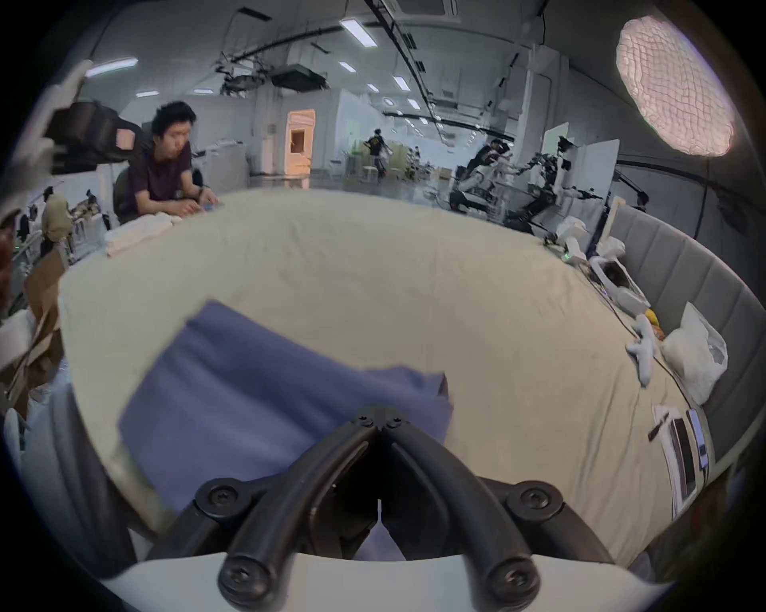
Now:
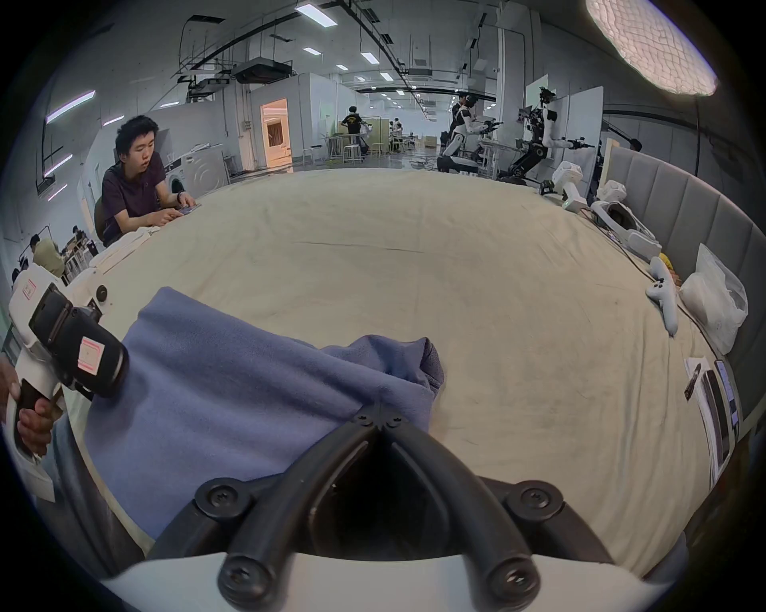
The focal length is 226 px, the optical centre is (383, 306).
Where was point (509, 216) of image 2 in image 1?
[511, 268]
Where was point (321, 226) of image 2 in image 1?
[347, 257]
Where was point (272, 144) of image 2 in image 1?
[293, 151]
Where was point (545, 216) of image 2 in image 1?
[544, 270]
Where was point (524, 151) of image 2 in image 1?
[535, 197]
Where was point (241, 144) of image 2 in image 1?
[264, 146]
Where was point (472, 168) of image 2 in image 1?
[482, 206]
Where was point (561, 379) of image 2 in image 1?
[534, 414]
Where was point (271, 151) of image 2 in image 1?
[290, 158]
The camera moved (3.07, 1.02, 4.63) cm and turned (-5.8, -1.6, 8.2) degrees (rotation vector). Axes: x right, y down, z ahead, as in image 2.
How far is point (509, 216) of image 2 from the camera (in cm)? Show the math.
In image 1: (511, 268)
Lens distortion: too large to triangulate
Depth by eye ≈ 40.1 cm
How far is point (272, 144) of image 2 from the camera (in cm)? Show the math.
In image 1: (293, 151)
Lens distortion: too large to triangulate
Depth by eye ≈ 526.8 cm
